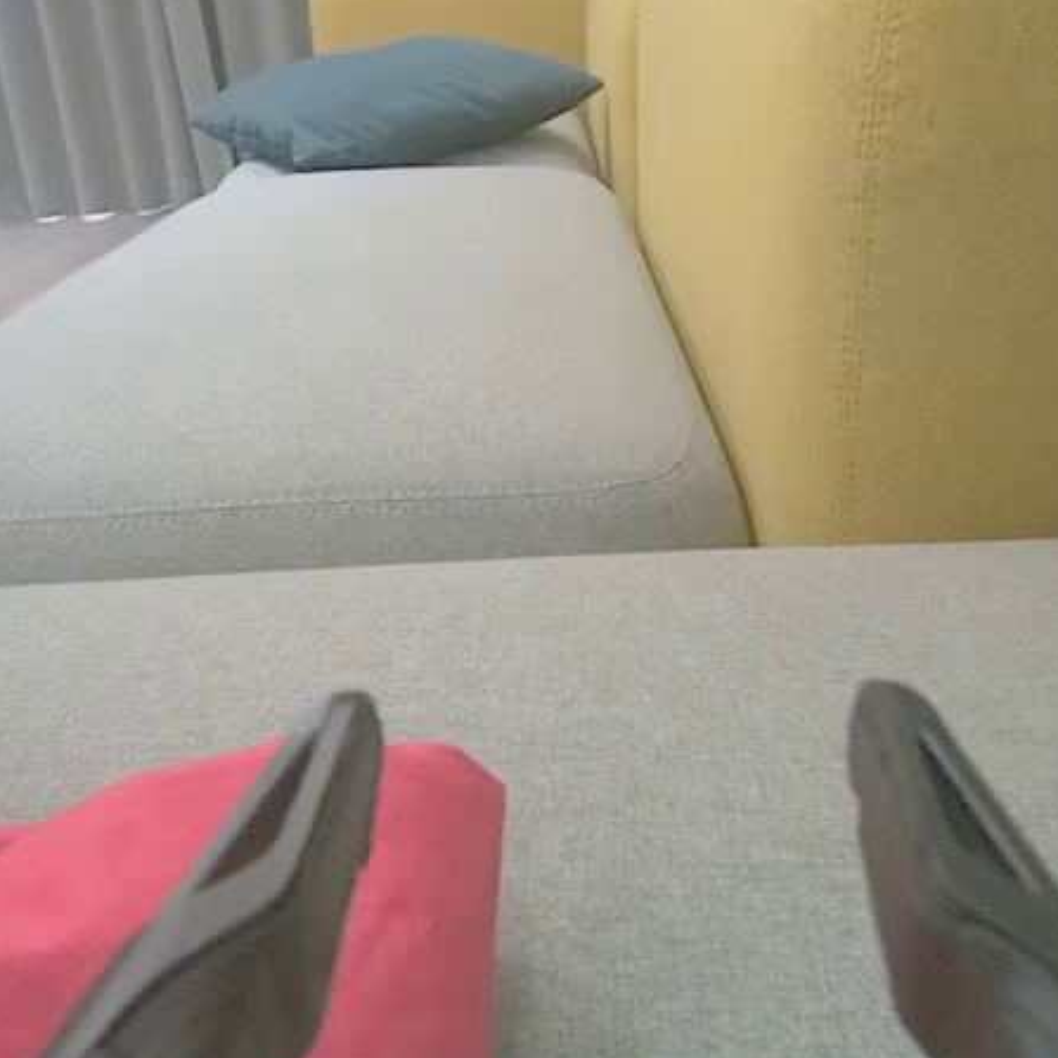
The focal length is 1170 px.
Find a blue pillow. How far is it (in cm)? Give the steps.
Location: (401, 102)
Endpoints: (214, 138), (577, 69)
Span in pixels = √((577 − 214)² + (138 − 69)²) = 369 px
Actual span ≈ 54.6 cm
Distance from the camera = focal length × actual span ÷ span in pixels = 1170 × 54.6 ÷ 369 = 173.1 cm
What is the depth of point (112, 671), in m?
0.359
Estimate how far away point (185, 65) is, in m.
3.389
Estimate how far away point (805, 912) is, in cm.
25.4
